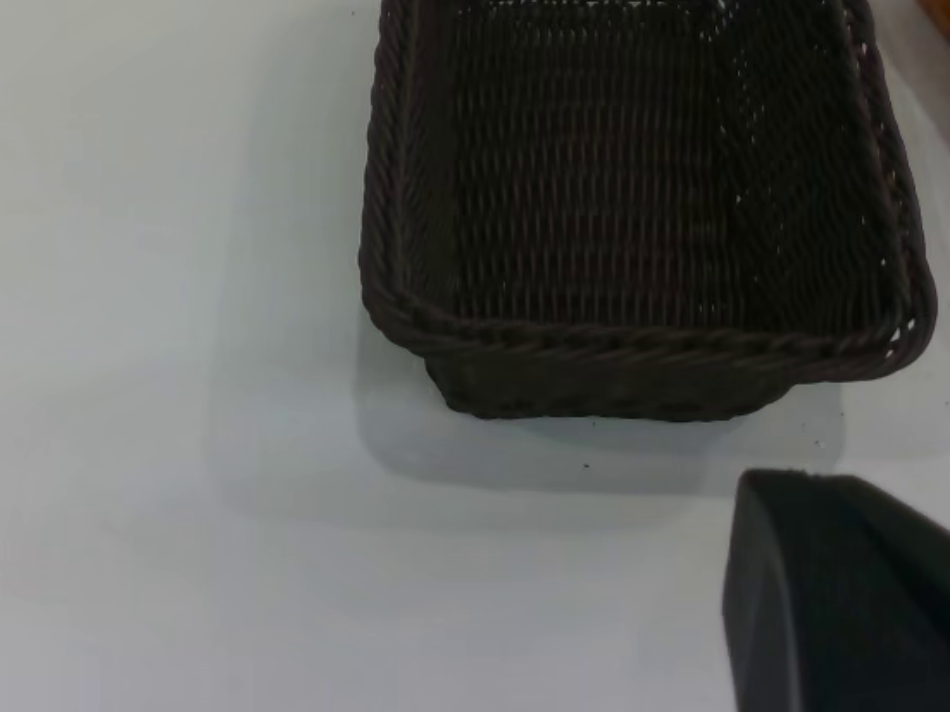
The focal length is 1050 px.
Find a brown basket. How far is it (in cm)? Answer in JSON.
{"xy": [642, 207], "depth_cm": 50.6}
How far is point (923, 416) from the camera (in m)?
0.459
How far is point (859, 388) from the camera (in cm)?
46.6
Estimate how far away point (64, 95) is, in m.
0.573
